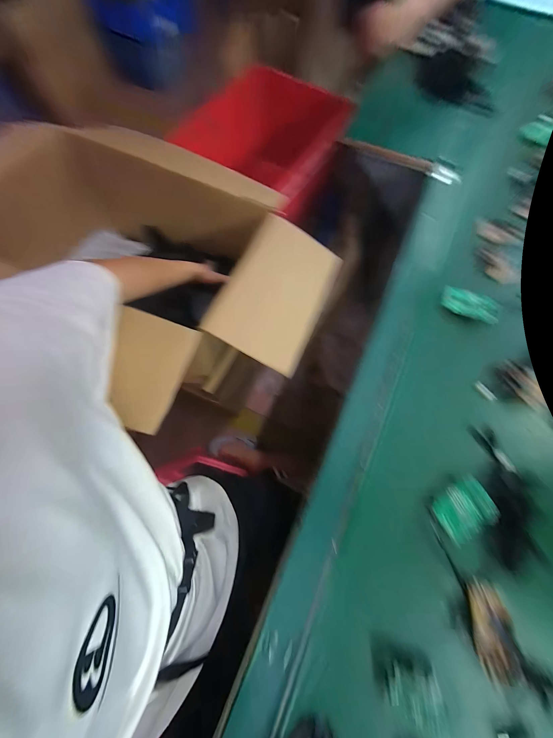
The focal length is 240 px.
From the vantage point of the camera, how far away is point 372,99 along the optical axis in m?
0.800

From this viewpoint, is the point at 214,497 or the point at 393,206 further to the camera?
the point at 393,206

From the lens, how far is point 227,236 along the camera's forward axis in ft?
2.110

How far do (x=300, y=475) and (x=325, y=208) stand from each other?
1.086 m

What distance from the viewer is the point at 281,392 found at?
1143 mm

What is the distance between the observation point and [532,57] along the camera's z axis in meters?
0.840

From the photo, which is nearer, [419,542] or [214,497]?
[419,542]

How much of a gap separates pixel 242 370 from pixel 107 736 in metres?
0.639

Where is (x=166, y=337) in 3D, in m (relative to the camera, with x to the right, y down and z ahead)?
(-0.181, -0.051, 0.391)

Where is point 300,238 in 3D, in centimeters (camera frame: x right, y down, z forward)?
(5.5, -30.1, 55.0)

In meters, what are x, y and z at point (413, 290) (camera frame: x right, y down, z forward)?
(0.284, -0.163, 0.493)

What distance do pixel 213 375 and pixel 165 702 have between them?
20.82 inches

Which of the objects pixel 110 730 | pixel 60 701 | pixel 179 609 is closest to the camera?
pixel 60 701

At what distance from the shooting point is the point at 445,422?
1.495 ft

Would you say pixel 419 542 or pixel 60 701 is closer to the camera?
pixel 60 701

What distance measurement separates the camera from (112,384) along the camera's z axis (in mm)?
362

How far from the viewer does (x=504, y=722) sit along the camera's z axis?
0.290 metres

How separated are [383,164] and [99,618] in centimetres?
98.9

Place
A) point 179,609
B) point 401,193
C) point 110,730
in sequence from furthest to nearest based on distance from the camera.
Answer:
point 401,193 → point 179,609 → point 110,730

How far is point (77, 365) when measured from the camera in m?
0.246

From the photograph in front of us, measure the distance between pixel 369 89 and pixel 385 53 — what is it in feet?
0.389

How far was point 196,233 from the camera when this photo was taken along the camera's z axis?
652mm

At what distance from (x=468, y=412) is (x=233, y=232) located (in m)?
0.672
